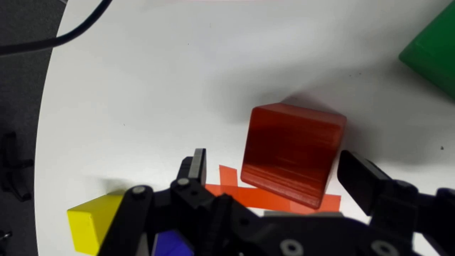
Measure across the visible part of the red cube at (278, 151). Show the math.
Real size ~ 5.2 cm
Edge pixels: (246, 144), (333, 163)
Size in pixels = sqrt((333 - 246)**2 + (163 - 144)**2) = 89 px
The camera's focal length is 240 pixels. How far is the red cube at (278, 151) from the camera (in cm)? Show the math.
Distance from the camera = focal length * real size / size in pixels = 240 * 5.2 / 89 = 14.0 cm
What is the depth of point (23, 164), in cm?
205.2
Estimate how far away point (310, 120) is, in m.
0.14
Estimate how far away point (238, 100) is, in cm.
20.6
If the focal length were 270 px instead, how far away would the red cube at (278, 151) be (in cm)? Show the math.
Distance from the camera = focal length * real size / size in pixels = 270 * 5.2 / 89 = 15.8 cm
